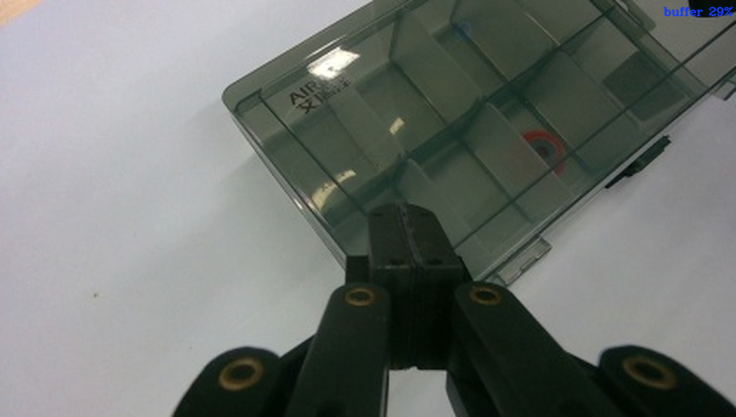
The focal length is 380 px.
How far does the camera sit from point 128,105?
21.3 centimetres
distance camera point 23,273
18.8 centimetres
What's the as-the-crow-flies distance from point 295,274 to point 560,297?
14.0 centimetres
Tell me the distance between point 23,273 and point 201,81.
13.4 centimetres
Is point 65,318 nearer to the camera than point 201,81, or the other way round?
point 65,318
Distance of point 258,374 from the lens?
5.4 centimetres
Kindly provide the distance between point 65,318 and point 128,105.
11.7 centimetres
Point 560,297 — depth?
20.0 centimetres
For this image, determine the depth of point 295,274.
19.6 centimetres
